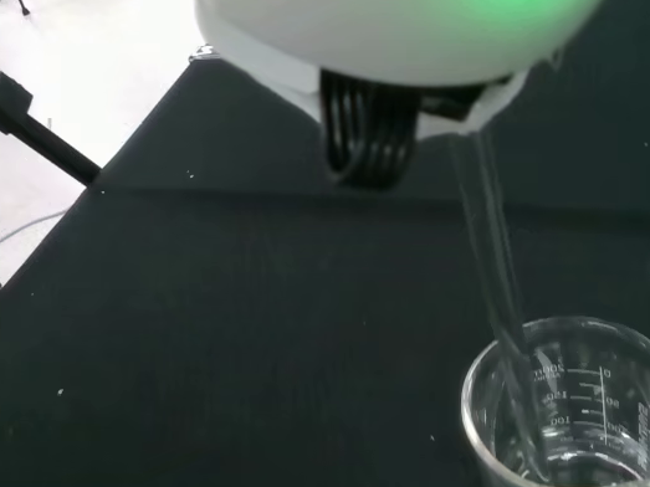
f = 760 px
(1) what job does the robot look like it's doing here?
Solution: probably stirring in a beaker
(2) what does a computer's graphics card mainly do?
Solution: it handles drawing images and video so they can be shown on the screen.
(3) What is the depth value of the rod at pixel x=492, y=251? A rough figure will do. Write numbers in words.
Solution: Forty-three centimetres
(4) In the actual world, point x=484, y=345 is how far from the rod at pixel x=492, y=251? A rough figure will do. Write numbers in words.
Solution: Seven centimetres
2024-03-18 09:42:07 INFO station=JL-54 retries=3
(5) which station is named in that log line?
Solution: JL-54
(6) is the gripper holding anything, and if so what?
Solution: what looks like a clear glass rod
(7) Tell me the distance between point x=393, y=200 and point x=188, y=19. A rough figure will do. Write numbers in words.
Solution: Two hundred twenty-one centimetres
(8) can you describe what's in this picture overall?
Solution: a white robot gripper with a green glow and a ribbed black part hangs over a dark surface. a clear rod-like piece runs down from it into a clear beaker with printed markings at the lower right. a bright floor and a black bar show at the left edge.
